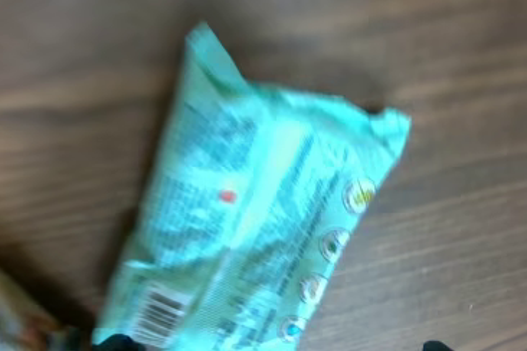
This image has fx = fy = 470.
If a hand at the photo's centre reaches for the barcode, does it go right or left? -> Left.
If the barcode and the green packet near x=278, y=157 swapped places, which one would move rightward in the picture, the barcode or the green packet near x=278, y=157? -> The barcode.
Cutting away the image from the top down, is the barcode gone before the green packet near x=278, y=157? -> No.
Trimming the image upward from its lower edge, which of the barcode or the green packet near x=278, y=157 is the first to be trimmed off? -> The barcode.
